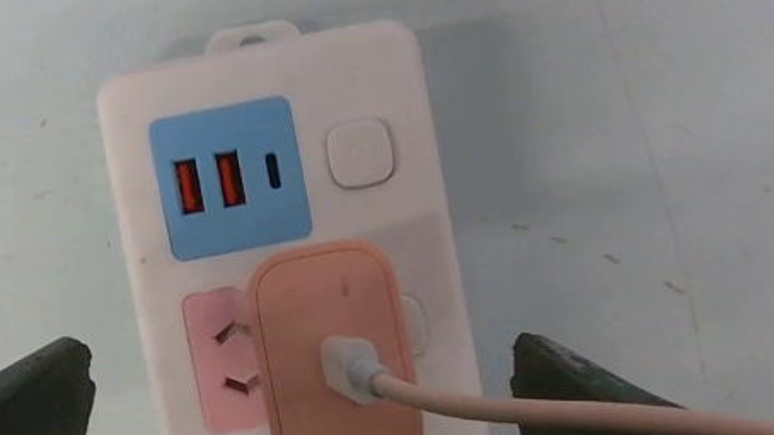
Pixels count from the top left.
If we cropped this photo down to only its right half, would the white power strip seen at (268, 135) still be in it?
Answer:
no
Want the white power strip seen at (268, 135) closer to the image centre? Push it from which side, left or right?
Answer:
left
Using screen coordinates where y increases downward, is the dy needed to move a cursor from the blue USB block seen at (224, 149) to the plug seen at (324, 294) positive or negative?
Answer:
positive
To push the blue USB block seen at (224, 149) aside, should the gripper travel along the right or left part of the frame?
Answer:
left
